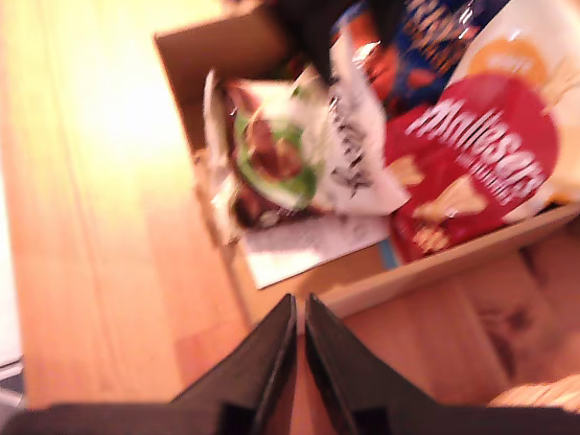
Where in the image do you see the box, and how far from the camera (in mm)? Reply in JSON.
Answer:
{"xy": [442, 265], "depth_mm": 255}

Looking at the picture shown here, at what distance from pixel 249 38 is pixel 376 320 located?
206 mm

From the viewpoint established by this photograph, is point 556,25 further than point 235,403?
Yes

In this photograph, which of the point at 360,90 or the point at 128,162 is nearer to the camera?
the point at 360,90

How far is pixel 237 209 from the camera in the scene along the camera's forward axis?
0.305 m

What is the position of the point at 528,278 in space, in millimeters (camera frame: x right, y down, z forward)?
(156, 40, 312)

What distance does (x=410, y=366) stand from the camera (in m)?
0.289

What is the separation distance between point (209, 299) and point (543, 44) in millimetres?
248

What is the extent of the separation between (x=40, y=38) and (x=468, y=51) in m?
0.329

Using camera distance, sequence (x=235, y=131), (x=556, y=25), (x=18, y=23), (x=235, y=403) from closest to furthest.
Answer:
1. (x=235, y=403)
2. (x=556, y=25)
3. (x=235, y=131)
4. (x=18, y=23)

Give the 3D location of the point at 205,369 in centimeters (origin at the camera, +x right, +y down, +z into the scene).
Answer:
(-5.1, 9.1, 28.6)

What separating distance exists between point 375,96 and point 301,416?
0.688 feet

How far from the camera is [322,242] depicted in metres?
0.312

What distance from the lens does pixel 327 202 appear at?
0.992 feet

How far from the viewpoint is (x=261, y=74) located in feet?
1.176

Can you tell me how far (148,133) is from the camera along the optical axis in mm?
351

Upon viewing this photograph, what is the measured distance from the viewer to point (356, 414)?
0.072m

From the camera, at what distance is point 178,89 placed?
34.2cm
